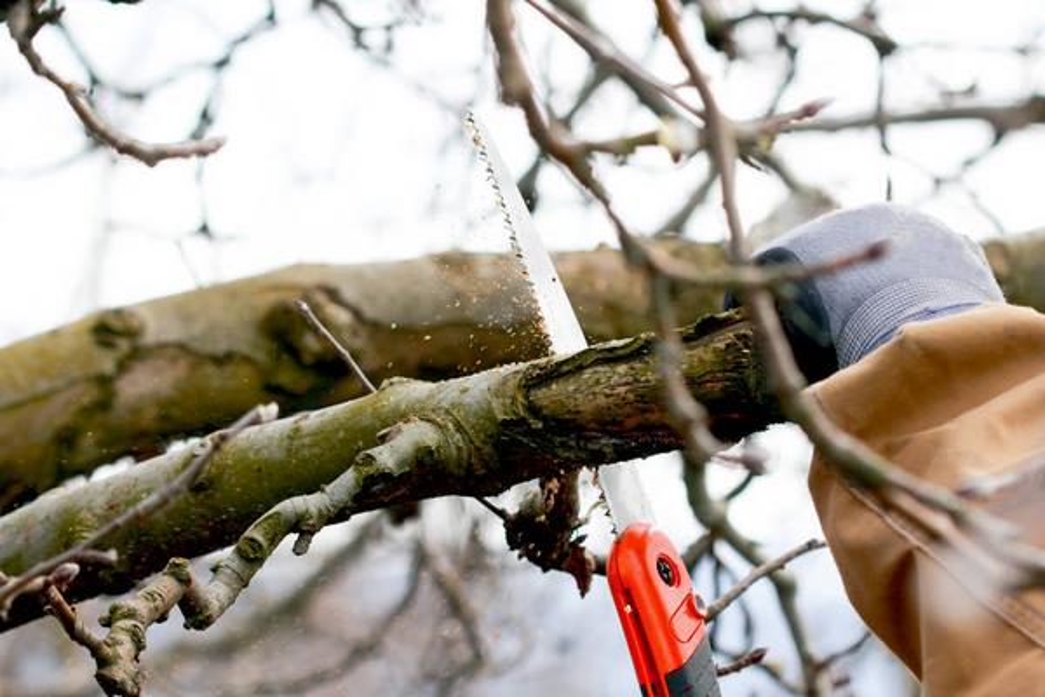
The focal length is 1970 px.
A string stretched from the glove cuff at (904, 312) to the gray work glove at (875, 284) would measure 2.7cm.
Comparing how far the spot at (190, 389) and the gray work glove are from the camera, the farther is the spot at (190, 389).
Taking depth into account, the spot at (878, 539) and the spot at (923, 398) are 6.9cm apart.
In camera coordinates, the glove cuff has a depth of 93.0cm.
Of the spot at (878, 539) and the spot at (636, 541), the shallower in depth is the spot at (878, 539).
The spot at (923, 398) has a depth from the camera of 85.3cm.
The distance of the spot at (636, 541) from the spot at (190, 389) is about 43.1cm.
